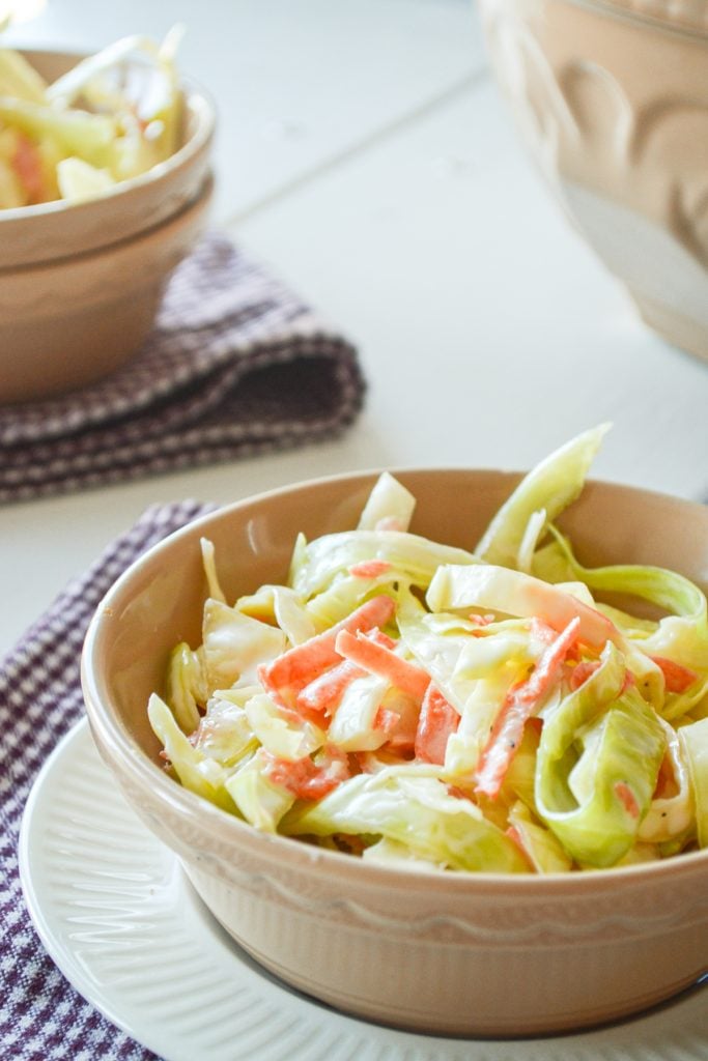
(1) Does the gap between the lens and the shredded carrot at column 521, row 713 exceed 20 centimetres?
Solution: Yes
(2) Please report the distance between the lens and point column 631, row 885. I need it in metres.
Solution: Roughly 0.384 metres
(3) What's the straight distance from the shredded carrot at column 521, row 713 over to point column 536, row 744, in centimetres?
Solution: Roughly 0.7 centimetres
